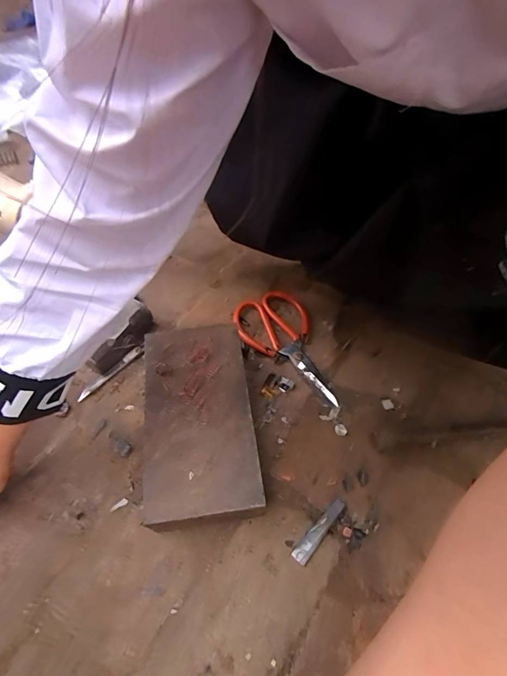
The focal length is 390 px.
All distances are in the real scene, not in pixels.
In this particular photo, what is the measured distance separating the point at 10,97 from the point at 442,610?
122.9 centimetres

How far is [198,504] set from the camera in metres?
0.386

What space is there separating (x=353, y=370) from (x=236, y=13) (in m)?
0.420

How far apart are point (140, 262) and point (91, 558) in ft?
1.046

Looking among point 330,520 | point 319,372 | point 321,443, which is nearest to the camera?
point 330,520

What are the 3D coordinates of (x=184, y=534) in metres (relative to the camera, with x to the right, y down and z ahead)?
(-0.075, 0.212, 0.423)

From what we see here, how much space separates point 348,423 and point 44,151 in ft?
1.363

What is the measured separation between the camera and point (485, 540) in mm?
211

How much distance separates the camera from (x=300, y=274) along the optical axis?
65.2 centimetres

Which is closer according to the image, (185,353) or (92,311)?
(92,311)

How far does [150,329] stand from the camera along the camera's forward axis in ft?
1.901

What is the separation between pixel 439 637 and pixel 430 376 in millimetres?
363

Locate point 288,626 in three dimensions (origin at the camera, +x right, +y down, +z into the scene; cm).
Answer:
(3.3, 27.7, 37.8)

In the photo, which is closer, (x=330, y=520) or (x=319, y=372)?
(x=330, y=520)

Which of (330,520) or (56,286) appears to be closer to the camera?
(56,286)

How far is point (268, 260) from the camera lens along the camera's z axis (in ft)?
2.194

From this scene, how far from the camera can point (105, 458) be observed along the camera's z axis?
18.52 inches

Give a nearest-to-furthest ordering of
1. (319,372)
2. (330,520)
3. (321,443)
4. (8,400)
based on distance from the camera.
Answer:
(8,400) < (330,520) < (321,443) < (319,372)

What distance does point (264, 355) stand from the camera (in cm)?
55.4

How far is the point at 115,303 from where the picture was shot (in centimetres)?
31.2

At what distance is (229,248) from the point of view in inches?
26.85

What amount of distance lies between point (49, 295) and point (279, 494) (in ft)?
1.033

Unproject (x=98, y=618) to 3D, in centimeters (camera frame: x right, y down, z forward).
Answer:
(-15.0, 27.2, 38.2)
